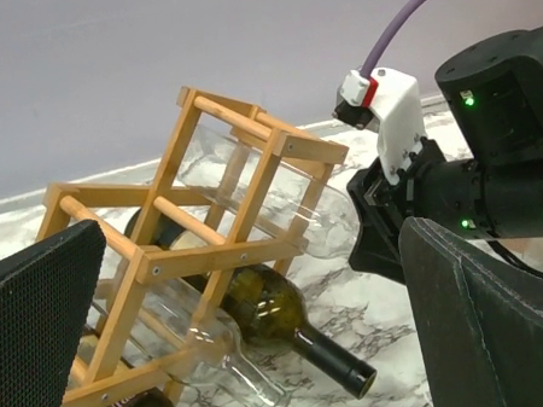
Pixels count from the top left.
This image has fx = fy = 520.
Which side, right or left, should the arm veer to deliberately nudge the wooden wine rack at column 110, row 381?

left

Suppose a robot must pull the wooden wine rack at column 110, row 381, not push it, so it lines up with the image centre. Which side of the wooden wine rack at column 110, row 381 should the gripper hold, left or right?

right

